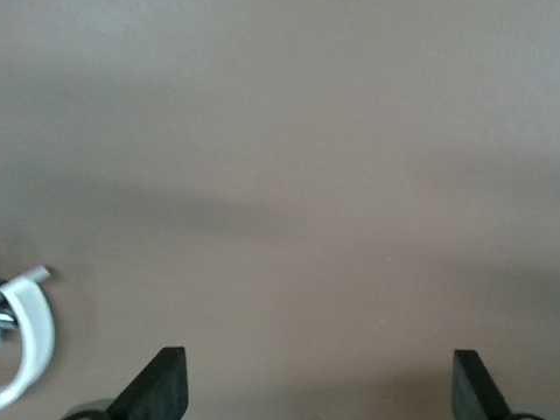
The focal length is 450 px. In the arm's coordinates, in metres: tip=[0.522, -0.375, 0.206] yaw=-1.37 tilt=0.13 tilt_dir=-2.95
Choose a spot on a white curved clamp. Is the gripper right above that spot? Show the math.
White curved clamp: pixel (26, 300)
Spot straight below the gripper: (335, 222)
Offset right in the picture ≈ -0.256 m
Offset up in the picture ≈ -0.057 m
Picture right, in the arm's axes = (cos(yaw), sin(yaw)) = (cos(-1.37), sin(-1.37)) = (0.199, -0.980)
Picture up, in the arm's axes = (-sin(yaw), cos(yaw)) = (0.980, 0.199)
Move = offset right × picture right + offset up × picture up = -0.256 × (0.199, -0.980) + (-0.057) × (0.980, 0.199) = (-0.107, 0.240) m
New position = tip + move = (0.522, -0.375) + (-0.107, 0.240) = (0.415, -0.135) m
Length of the move = √((-0.107)² + 0.240²) = 0.263 m
Lined up (within 0.02 m)? 0.263 ≥ 0.02, so no
